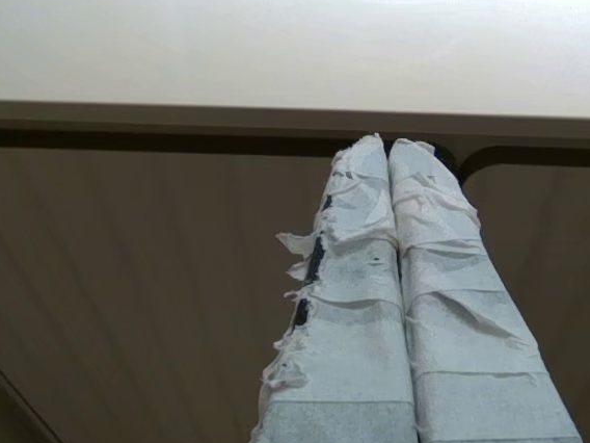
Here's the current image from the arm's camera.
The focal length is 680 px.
(1) How far from the camera would you say the closed ribbed cabinet doors at (101, 291) is? No need to be exact. Write numbers in words.
Solution: Five hundred sixty-two millimetres
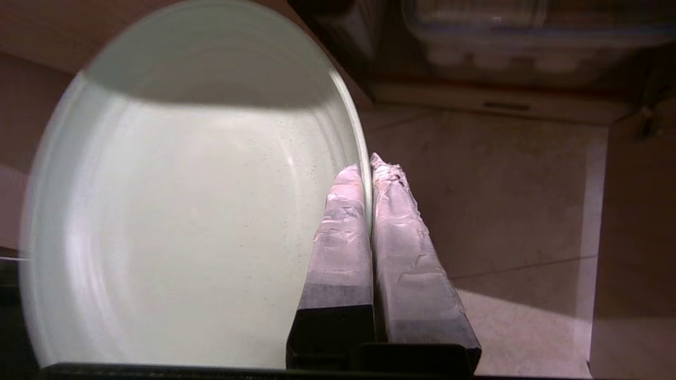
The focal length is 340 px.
(2) How far from the camera would you say the dish at (180, 211) is? No need to be exact. Write numbers in words.
Solution: One hundred eighty millimetres
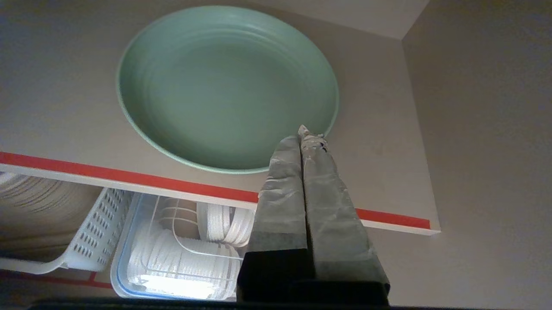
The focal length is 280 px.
(3) How far from the camera would you say the white perforated basket at (86, 228) is? No need to be exact. Write numbers in words.
Solution: Four hundred nine millimetres
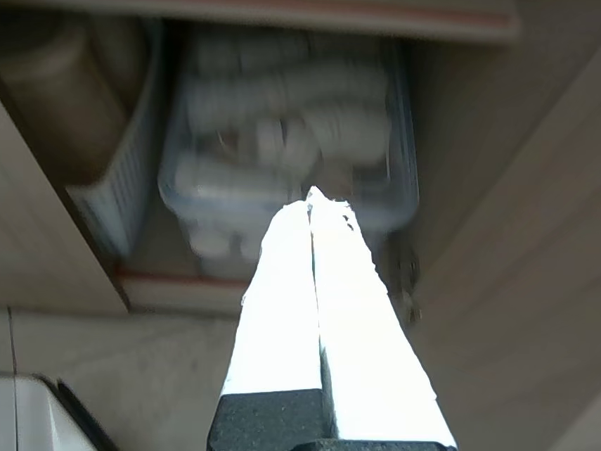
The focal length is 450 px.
(4) How far from the camera would you say point (422, 52) is? No need to be exact. Write numbers in words.
Solution: Six hundred twenty-six millimetres
